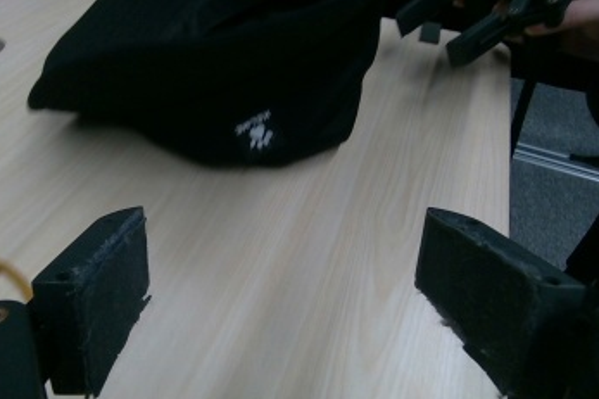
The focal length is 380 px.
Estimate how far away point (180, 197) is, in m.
0.268
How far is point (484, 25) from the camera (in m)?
0.277
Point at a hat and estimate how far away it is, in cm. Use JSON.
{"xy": [230, 68], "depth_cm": 25.6}
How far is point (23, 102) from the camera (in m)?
0.336
